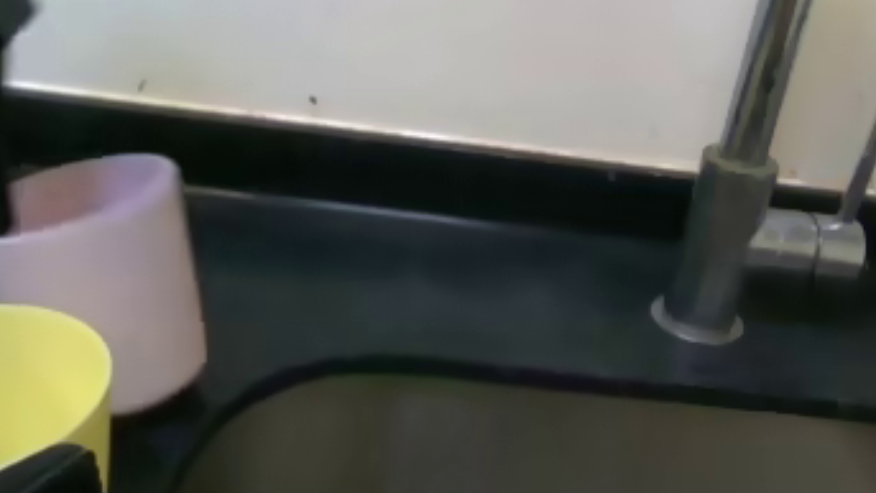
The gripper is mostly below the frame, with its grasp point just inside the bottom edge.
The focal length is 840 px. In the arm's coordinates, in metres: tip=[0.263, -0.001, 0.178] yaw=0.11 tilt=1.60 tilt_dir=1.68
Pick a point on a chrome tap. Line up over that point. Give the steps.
Chrome tap: at (782, 31)
Spot straight below the gripper: below the picture
Offset right in the picture ~ 0.118 m
Offset up in the picture ~ 0.295 m
Picture right, in the arm's axes = (cos(yaw), sin(yaw)) = (cos(0.11), sin(0.11)) = (0.994, 0.110)
Picture up, in the arm's axes = (-sin(yaw), cos(yaw)) = (-0.110, 0.994)
Move = offset right * picture right + offset up * picture up = 0.118 * (0.994, 0.110) + 0.295 * (-0.110, 0.994) = (0.085, 0.306) m
Target = tip + move = (0.263, -0.001) + (0.085, 0.306) = (0.348, 0.305) m
Length of the move = sqrt(0.085**2 + 0.306**2) = 0.318 m
Lined up already (within 0.02 m)? 0.318 >= 0.02, so no
